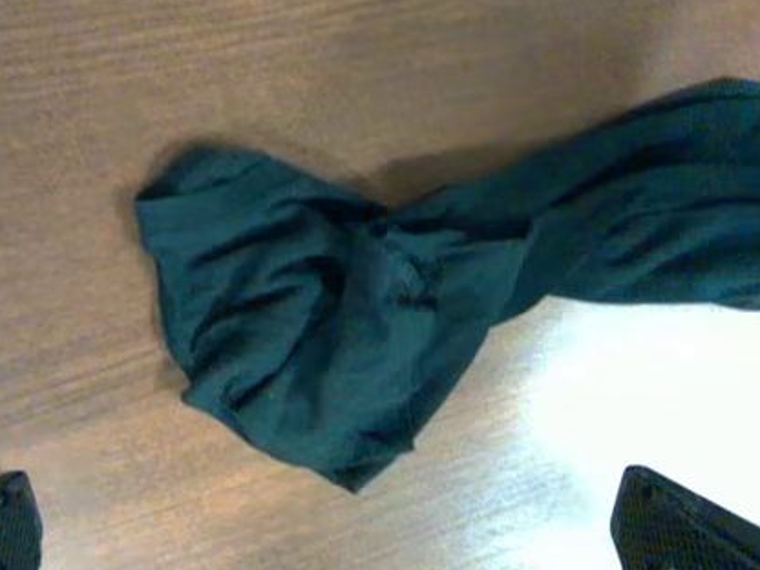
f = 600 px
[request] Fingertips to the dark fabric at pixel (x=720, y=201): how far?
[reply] Roughly 387 millimetres.
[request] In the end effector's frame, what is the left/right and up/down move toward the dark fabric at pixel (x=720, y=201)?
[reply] 249 millimetres right, 42 millimetres down.
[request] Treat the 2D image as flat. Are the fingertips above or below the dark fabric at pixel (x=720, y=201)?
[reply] Below.
